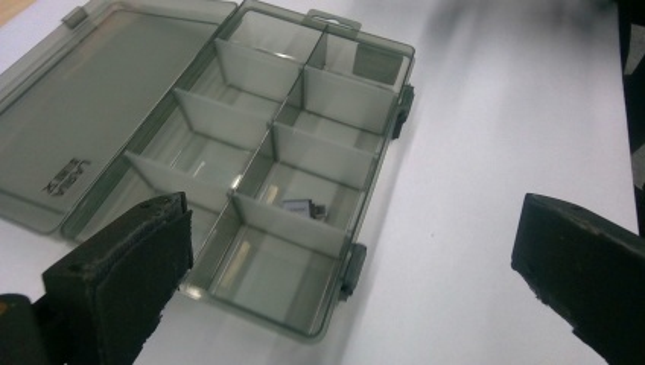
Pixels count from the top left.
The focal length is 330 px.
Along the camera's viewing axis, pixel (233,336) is 17.6 cm out.
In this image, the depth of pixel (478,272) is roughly 20.1 cm.
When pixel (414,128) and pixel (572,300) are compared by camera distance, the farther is pixel (414,128).
